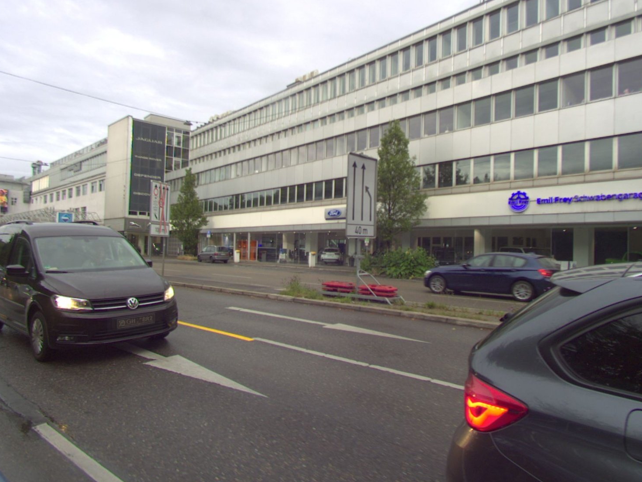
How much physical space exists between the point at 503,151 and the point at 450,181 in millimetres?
9038

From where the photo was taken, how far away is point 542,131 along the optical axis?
23525 mm

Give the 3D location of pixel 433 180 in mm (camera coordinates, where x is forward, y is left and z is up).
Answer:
(34317, -8789, 4586)

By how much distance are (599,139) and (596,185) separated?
387 cm

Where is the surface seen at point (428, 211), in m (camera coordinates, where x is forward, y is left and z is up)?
(28.78, -7.03, 1.90)

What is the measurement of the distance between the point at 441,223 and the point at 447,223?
15.1 inches

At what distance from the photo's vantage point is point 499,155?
27.9 metres

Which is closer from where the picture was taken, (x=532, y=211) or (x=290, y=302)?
(x=290, y=302)

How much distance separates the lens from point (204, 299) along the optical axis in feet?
36.7

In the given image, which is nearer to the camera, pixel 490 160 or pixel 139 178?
pixel 490 160

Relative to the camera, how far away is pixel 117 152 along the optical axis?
62086 mm

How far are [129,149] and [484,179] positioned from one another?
49155 millimetres

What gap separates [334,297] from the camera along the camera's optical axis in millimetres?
10901

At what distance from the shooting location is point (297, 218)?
39.4m

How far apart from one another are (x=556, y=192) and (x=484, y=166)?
20.0ft

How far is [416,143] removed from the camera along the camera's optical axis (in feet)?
97.7

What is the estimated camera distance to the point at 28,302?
554cm

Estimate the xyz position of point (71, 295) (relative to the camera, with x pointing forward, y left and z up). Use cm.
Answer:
(523, 304, -64)

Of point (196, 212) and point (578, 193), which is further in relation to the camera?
point (196, 212)

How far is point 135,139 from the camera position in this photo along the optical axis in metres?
60.4

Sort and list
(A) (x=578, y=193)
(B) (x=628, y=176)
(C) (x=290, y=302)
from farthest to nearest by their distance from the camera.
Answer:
(A) (x=578, y=193), (B) (x=628, y=176), (C) (x=290, y=302)

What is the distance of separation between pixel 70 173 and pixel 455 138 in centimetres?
7471

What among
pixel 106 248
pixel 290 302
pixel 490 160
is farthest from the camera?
pixel 490 160
